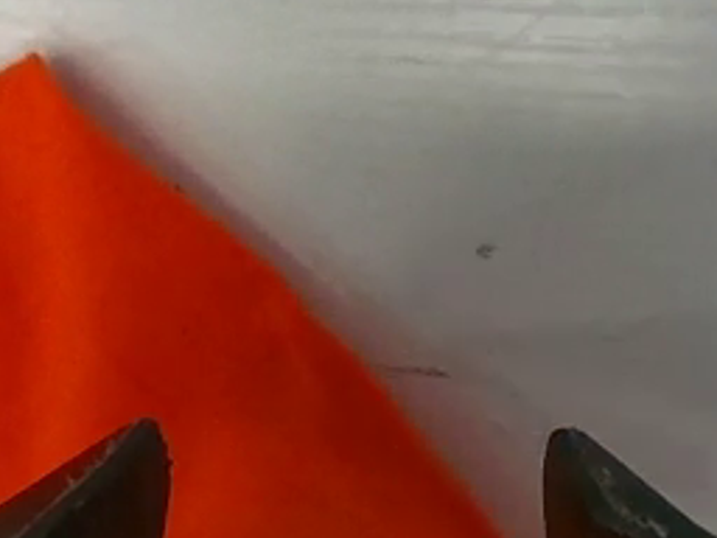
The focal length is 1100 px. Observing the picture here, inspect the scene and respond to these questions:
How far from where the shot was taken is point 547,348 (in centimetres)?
16.5

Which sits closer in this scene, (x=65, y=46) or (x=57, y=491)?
(x=57, y=491)

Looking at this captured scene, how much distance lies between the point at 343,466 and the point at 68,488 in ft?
0.201

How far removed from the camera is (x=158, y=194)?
17.1 centimetres

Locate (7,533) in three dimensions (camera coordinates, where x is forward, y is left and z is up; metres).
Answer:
(0.102, 0.033, -0.025)

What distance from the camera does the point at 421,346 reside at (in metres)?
0.171

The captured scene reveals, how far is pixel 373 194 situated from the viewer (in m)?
0.167

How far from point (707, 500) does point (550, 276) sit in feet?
0.138

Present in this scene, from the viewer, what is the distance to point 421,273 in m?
0.168

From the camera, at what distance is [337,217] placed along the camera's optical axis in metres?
0.170

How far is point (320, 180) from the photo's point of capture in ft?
0.556

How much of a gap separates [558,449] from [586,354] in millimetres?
26

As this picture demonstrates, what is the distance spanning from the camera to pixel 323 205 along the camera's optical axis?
0.170m

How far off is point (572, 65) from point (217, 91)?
5.4cm

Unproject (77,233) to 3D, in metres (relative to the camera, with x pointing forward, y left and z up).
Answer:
(0.171, 0.043, 0.005)

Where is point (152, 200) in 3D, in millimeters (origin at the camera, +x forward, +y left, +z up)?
(170, 31, 10)

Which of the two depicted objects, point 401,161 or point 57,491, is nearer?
point 57,491

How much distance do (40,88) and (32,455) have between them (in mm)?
60

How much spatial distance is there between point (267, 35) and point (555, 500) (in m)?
0.080

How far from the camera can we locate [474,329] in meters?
0.168
